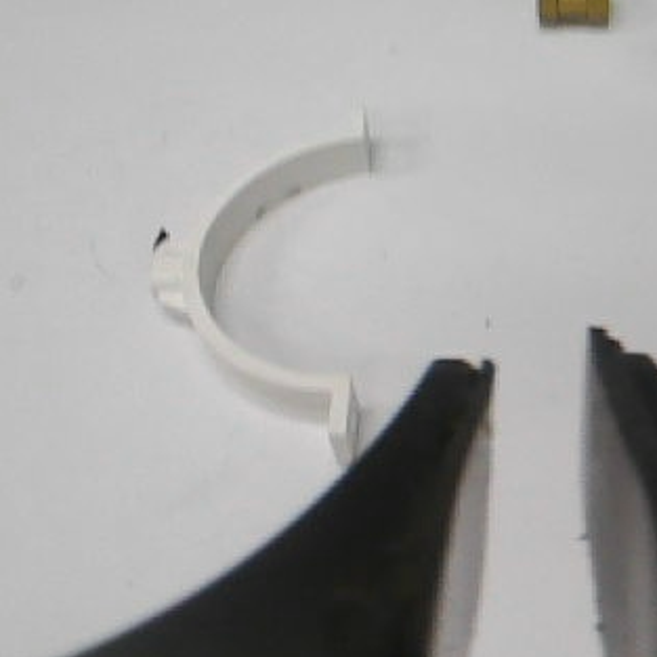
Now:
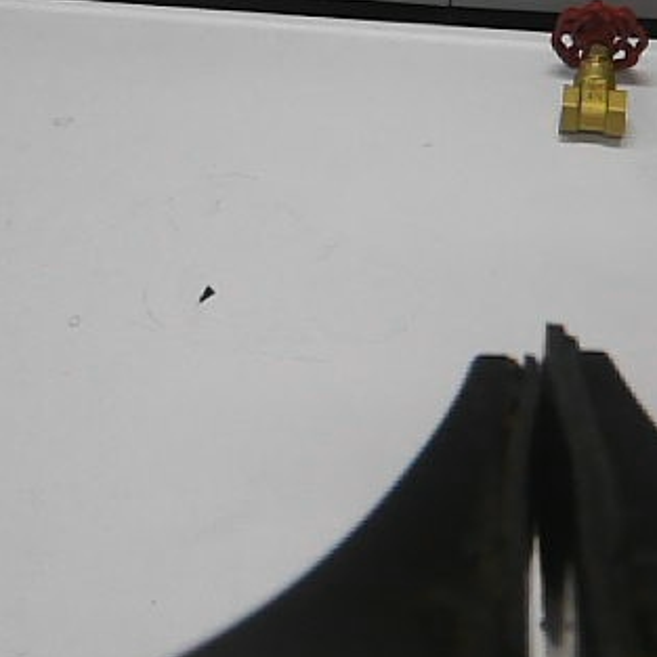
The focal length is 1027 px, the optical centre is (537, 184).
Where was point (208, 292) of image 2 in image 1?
[162, 237]
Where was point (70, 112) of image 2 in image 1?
out of view
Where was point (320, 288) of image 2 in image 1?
[285, 223]
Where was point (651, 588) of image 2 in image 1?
on the gripper
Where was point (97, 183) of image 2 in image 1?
[29, 130]
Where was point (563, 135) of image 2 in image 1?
[542, 25]
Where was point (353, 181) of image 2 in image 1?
[313, 100]
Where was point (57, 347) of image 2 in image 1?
out of view
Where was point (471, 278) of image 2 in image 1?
[452, 195]
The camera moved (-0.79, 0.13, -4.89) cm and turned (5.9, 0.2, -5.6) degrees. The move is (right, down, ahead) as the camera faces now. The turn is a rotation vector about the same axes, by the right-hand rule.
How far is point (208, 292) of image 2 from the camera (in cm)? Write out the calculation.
Same point in image 1: (162, 237)
Lens distortion: small
With the camera's turn undone = (162, 237) rotated by (-5.9, -0.2, 5.6) degrees = (146, 306)
Shift in x = 146 - 208 = -62 px
Pixels from centre = 146 - 537 = -391 px
Depth = (focal length * move right - pixels from centre * move ahead) / shift = (1027 * (-0.79) - (-391) * (-4.89)) / (-62) = (-811.33 - 1911.99) / (-62) = -2723.32 / (-62) = 43.9 cm
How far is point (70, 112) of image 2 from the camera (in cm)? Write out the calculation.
Same point in image 1: out of view, so can't triangulate
Depth ≈ 53.4 cm
